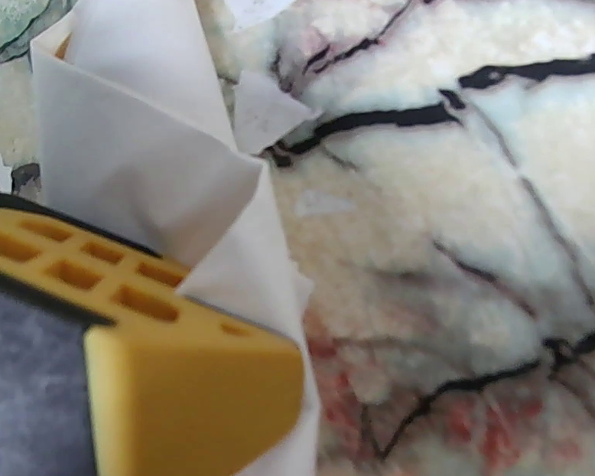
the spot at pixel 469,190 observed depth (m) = 0.091
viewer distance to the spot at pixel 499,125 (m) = 0.088
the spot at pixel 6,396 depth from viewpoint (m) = 0.054
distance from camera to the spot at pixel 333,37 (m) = 0.104
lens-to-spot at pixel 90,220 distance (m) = 0.110
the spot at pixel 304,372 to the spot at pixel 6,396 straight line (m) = 0.049
